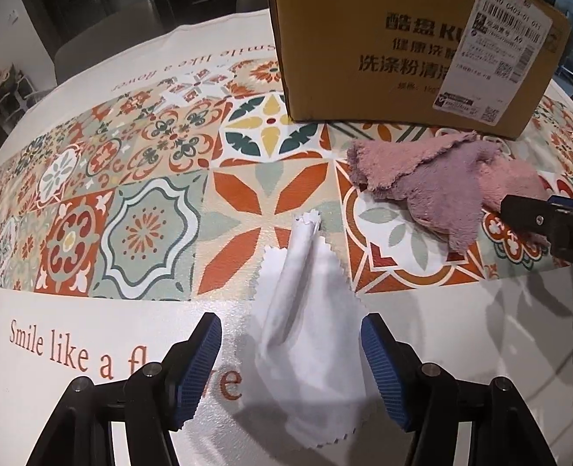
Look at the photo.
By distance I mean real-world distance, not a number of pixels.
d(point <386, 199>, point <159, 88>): 30.3 cm
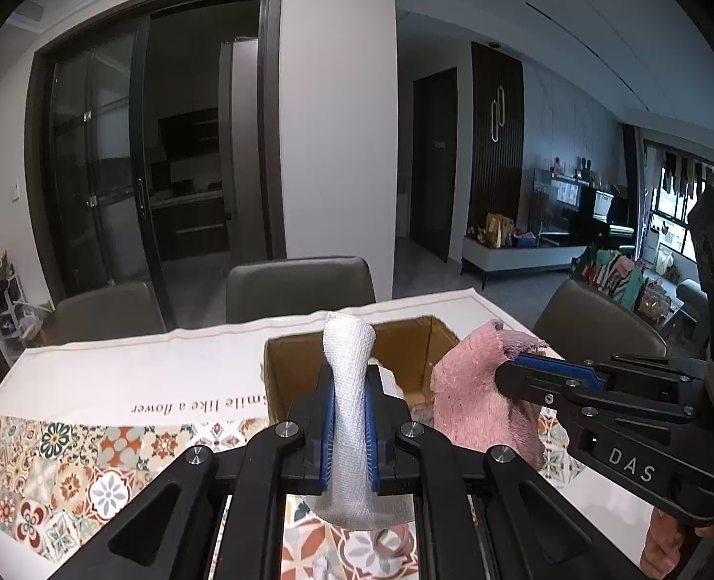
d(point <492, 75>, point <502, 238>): 155.1 cm
